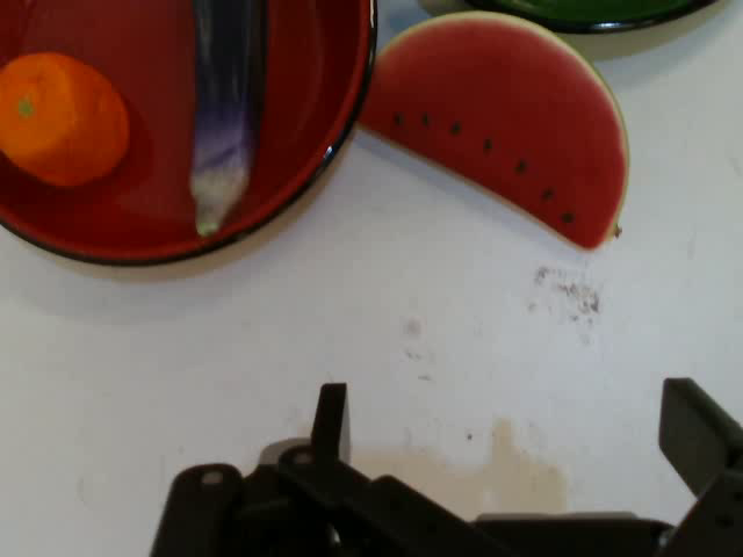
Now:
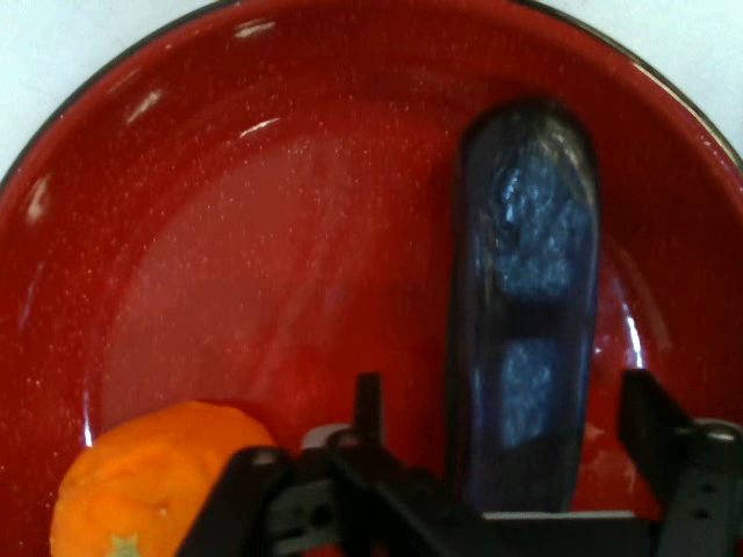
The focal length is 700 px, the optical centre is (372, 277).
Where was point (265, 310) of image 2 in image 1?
[106, 28]
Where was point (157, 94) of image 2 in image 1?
out of view
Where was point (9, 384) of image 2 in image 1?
out of view
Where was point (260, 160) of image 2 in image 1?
out of view
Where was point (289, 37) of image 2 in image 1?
out of view
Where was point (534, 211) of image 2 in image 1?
out of view
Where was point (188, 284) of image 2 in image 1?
[62, 23]
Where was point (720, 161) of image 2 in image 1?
out of view
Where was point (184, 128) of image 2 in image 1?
out of view
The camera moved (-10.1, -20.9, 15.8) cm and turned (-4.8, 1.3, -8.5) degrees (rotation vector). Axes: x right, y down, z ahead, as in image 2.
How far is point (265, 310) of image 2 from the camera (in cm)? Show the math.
Same point in image 1: (106, 28)
Lens distortion: small
Corrected for the turn = (106, 28) rotated by (4.8, -1.3, 8.5) degrees = (124, -83)
Shift in y = -83 - 310 = -393 px
Pixels from centre = -83 - 277 = -360 px
Depth = (focal length * move down - pixels from centre * move ahead) / shift = (700 * (-20.9) - (-360) * 15.8) / (-393) = (-14630 - (-5688)) / (-393) = -8942 / (-393) = 22.8 cm
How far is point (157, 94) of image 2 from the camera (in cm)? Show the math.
Same point in image 1: out of view, so can't triangulate
Depth by eye ≈ 21.8 cm
